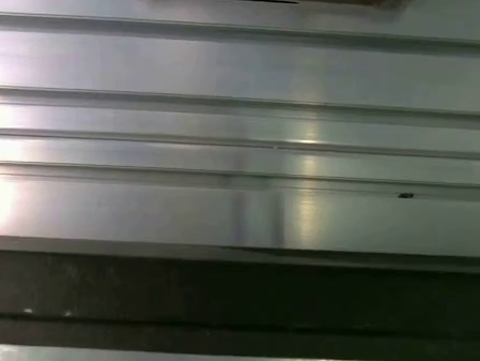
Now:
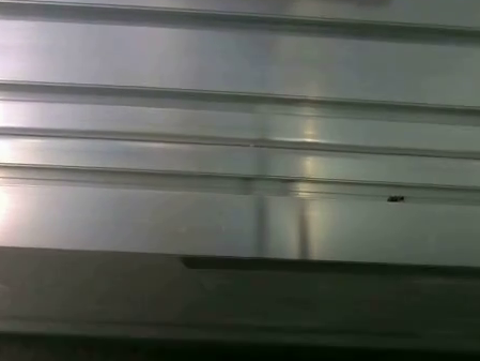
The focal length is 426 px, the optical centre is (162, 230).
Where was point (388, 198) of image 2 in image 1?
[398, 195]
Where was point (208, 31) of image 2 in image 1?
[232, 43]
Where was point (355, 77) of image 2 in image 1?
[366, 86]
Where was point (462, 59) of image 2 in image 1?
[465, 70]
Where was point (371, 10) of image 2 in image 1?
[381, 24]
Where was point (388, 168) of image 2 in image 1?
[395, 170]
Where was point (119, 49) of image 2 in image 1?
[150, 60]
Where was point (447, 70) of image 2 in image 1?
[451, 79]
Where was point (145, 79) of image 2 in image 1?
[174, 87]
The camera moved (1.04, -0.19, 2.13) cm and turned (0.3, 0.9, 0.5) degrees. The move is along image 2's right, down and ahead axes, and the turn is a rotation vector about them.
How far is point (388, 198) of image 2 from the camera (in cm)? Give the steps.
In image 1: (398, 195)
Lens distortion: small
Without the rotation = (398, 195) rotated by (-0.3, -0.9, -0.5) degrees = (389, 196)
Parallax in y = 196 - 198 = -2 px, too small to triangulate
Depth by eye: about 21.1 cm
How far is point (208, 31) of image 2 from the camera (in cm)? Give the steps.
In image 1: (232, 43)
Lens distortion: small
Without the rotation = (232, 43) rotated by (-0.3, -0.9, -0.5) degrees = (223, 46)
Parallax in x = 223 - 208 = 15 px
Pixels from centre = 223 - 162 = 61 px
Depth = (focal length * move right - pixels from centre * move ahead) / parallax = (426 * 1.04 - 61 * 2.13) / 15 = (443.04 - 129.93) / 15 = 313.11 / 15 = 20.9 cm
